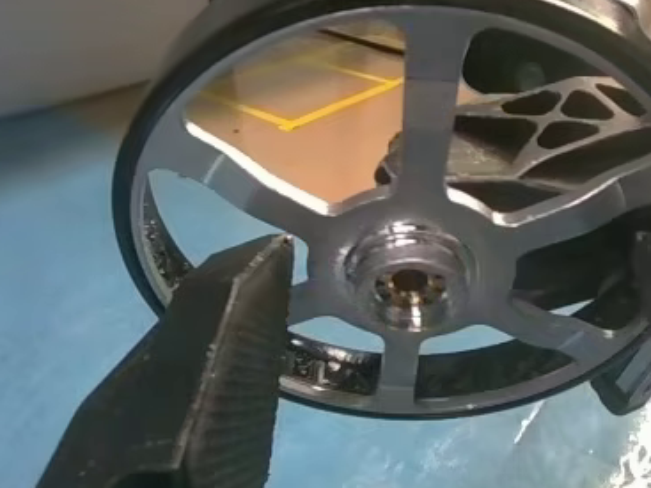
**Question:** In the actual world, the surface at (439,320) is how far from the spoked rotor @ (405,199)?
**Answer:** Close to 0.9 inches.

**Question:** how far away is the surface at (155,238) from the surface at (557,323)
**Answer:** Just about 2.6 inches.

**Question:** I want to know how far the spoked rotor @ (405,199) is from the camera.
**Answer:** I'd estimate 3.9 inches.

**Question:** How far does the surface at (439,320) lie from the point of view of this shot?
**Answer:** Around 4.4 inches.

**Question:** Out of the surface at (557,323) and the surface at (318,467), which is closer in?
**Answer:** The surface at (557,323) sits closer.

